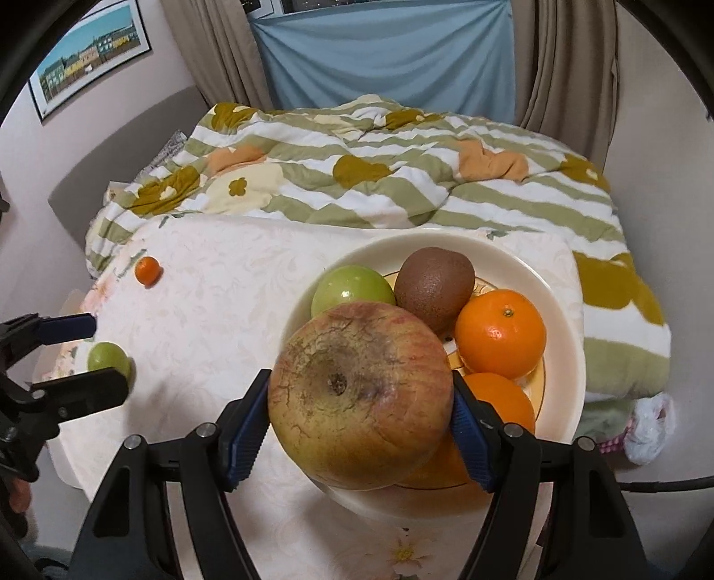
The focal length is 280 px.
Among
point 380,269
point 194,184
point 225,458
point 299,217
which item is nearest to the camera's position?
point 225,458

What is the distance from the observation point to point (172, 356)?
0.22m

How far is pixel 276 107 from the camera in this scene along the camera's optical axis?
1.27m

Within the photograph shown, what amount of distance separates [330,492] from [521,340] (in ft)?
0.42

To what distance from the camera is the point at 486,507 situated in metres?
0.10

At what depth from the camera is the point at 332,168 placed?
0.63m

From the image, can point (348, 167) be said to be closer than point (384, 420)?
No

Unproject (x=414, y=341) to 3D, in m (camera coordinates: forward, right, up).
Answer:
(0.084, 0.018, -0.011)

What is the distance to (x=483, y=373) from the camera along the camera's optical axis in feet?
0.43

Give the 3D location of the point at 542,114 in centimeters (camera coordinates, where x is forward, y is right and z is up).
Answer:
(74.0, 77.5, 80.3)

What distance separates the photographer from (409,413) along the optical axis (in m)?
0.07

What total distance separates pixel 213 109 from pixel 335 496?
1.38 metres

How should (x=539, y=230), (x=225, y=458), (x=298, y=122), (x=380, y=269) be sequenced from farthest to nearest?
(x=298, y=122)
(x=539, y=230)
(x=380, y=269)
(x=225, y=458)

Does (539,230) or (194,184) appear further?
(194,184)

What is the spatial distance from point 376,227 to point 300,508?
1.500 feet

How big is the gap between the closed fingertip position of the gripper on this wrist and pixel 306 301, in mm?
79

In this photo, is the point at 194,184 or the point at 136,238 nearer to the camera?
the point at 136,238

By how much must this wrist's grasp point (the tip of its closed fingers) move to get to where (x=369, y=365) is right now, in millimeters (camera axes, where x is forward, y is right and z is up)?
(-49, 2, 19)

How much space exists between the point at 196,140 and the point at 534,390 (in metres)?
1.34

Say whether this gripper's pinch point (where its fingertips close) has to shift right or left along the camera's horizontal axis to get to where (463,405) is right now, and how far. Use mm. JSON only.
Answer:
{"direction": "right", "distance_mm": 35}

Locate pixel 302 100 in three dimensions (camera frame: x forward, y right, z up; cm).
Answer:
(123.3, -31.9, 118.3)

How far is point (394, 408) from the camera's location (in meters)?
0.07

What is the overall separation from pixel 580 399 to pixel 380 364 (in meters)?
0.13

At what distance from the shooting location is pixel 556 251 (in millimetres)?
202

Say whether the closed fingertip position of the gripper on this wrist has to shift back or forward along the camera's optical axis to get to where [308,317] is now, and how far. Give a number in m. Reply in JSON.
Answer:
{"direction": "forward", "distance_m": 0.058}

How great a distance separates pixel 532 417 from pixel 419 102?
57.38 inches

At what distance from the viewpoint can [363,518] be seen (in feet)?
0.43
